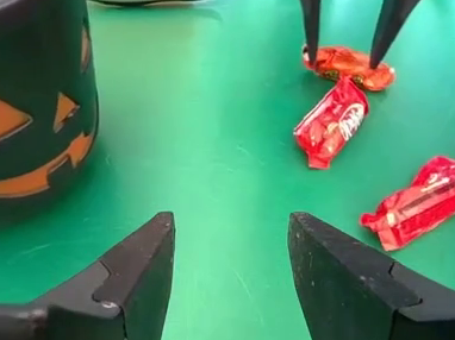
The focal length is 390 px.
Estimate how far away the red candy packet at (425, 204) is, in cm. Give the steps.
Actual size ≈ 2.7 cm
Endpoints: (411, 185), (440, 223)
Size in pixels = √((440 - 411)² + (223 - 185)²) = 48 px
Depth = focal length × actual size / size in pixels = 390 × 2.7 / 48 = 21.9 cm
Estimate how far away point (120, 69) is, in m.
0.34
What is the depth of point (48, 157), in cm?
19.6
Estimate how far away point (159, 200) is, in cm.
24.5
